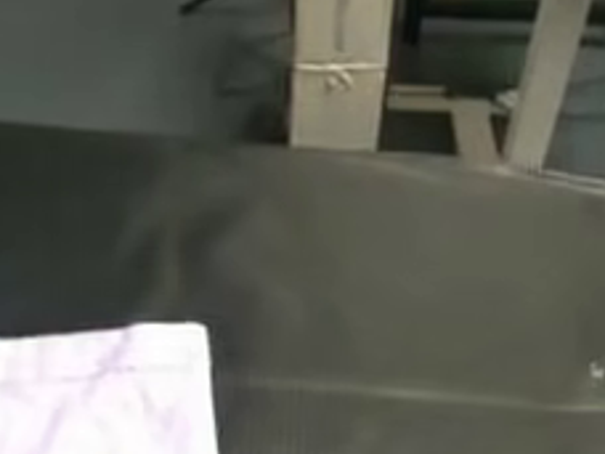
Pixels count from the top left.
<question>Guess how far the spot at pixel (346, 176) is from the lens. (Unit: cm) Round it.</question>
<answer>35 centimetres or so.</answer>
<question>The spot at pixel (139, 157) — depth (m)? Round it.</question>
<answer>That's 0.36 metres.</answer>
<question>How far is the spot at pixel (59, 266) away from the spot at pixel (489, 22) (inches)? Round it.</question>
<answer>Straight line: 81 inches.</answer>
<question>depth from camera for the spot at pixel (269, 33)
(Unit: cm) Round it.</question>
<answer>220 centimetres.</answer>
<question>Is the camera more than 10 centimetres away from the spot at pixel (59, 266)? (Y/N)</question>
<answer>Y</answer>
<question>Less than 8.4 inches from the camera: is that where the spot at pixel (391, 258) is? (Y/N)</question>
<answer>N</answer>
